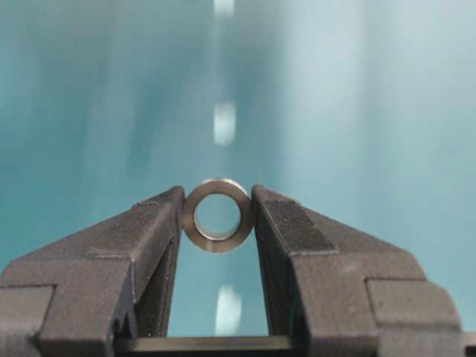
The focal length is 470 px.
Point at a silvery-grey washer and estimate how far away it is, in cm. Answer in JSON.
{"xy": [209, 241], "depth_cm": 15.6}
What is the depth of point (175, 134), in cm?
26.6
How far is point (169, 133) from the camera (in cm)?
26.6
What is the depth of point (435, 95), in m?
0.279
